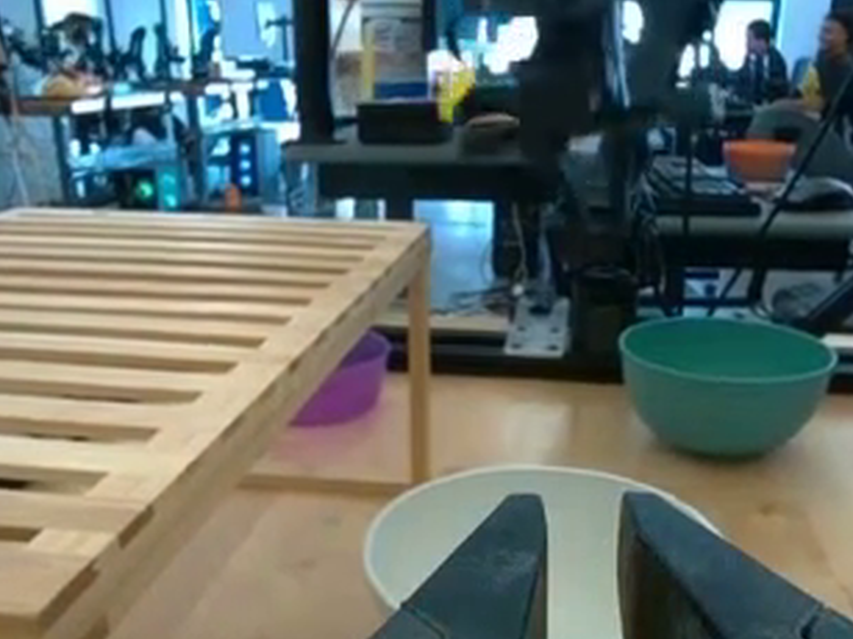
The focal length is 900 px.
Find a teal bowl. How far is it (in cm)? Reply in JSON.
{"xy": [715, 409], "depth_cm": 59.3}
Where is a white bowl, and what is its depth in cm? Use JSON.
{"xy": [432, 518], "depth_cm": 41.2}
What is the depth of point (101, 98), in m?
3.620
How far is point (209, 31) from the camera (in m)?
4.280
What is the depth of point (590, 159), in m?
0.661
